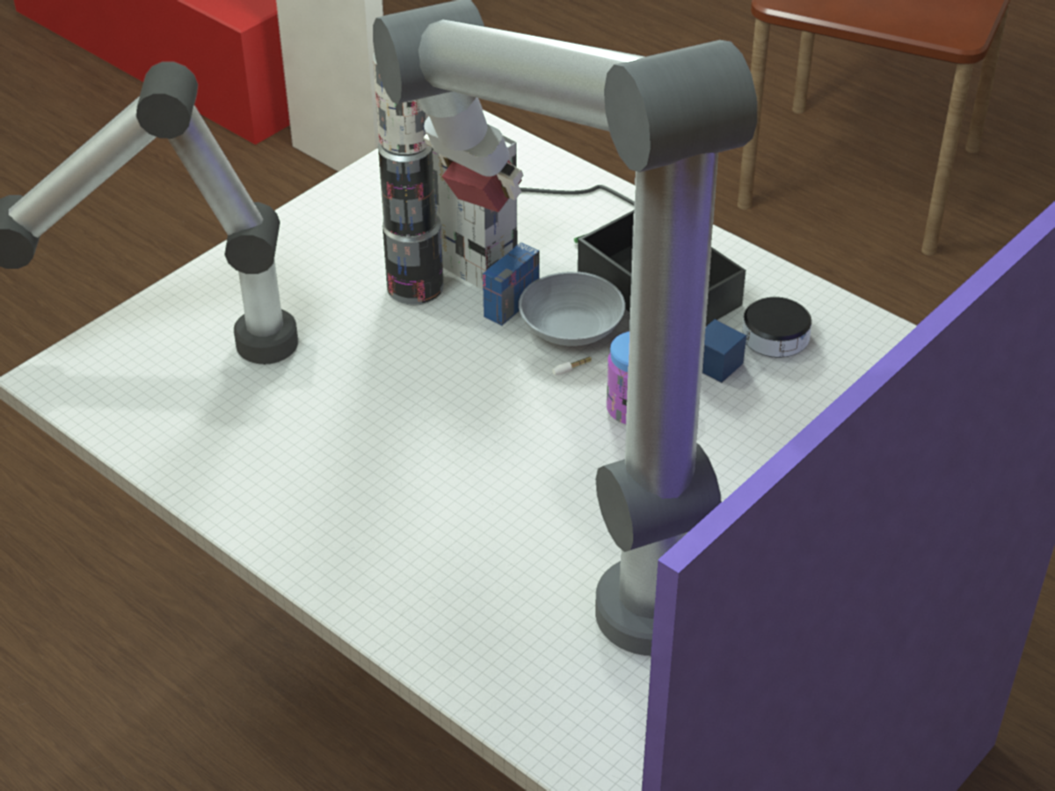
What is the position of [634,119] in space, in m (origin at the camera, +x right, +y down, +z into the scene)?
(0.086, -0.223, 1.398)

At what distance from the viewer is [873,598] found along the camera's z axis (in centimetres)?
174.5

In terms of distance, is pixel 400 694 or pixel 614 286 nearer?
pixel 400 694

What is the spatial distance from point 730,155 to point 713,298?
5.052 ft

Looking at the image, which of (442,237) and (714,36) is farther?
(714,36)

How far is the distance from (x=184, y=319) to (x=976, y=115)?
79.00 inches

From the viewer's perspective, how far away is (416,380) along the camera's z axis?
2.127 m

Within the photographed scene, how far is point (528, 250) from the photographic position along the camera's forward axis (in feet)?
7.210

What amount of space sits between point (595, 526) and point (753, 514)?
56.8cm

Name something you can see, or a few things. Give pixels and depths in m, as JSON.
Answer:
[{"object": "plug", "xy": [570, 366], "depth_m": 2.130}, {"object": "box", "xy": [509, 282], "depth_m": 2.169}]

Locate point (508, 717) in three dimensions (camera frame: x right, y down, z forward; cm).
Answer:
(-1.9, 32.5, 175.2)

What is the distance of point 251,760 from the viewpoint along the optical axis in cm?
252.8

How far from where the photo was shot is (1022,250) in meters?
1.620

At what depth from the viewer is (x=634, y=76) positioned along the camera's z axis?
1379 millimetres

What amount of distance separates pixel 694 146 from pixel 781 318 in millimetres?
781

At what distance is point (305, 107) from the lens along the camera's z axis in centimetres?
356.7

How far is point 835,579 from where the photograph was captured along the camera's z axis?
5.334ft

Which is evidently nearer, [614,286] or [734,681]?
[734,681]
